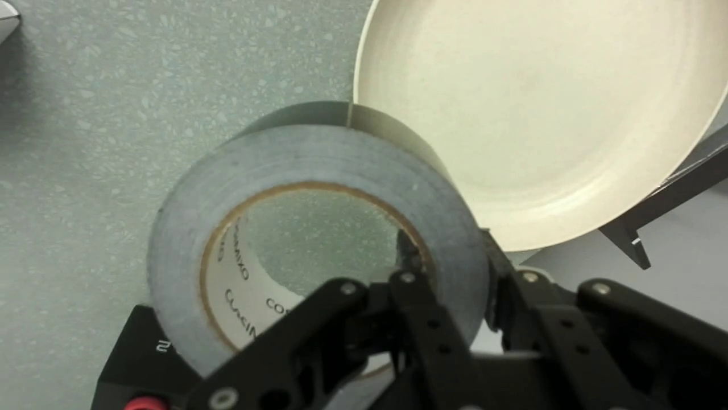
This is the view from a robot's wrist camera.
Please tell me the depth of pixel 187,326 as seen from the camera. [cm]
15.2 cm
Is pixel 118,272 nearer to the point the photo was taken from than pixel 252,336? Answer yes or no.
no
Please compute the straight-line distance between pixel 70,212 and pixel 187,326. [cm]
22.2 cm
Can you tell me whether pixel 70,212 or pixel 540,333 is closer to the camera?
pixel 540,333
Pixel 316,175 is how far from the camera (cm)?
13.5 cm
Roughly how far is pixel 623,174 from pixel 316,175 in the actual scene (cm)?
29.3 cm
